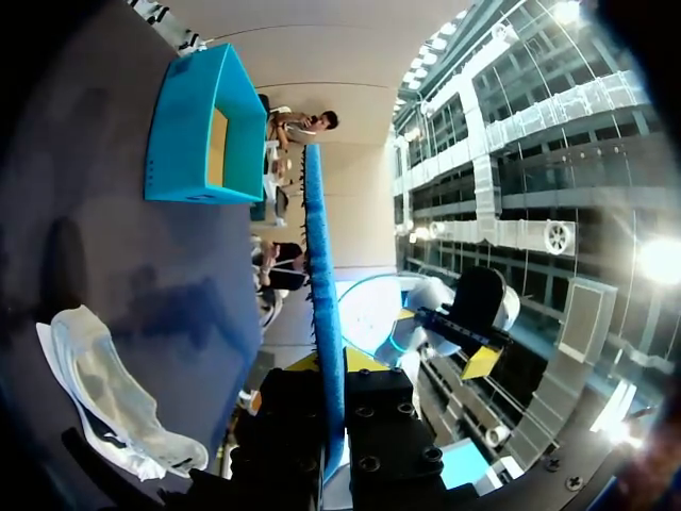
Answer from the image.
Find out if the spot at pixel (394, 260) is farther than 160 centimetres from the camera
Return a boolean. True
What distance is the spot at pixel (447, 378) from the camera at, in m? The spot at pixel (447, 378) sits about 4.968 metres away.
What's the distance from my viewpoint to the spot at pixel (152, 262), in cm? Maybe 30.9 centimetres.
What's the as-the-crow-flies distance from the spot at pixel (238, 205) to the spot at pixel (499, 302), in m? Somewhere around 0.850 metres.
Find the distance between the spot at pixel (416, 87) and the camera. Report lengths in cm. Somewhere near 422.3 centimetres.
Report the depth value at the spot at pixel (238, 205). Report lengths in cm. Somewhere near 78.6 centimetres.
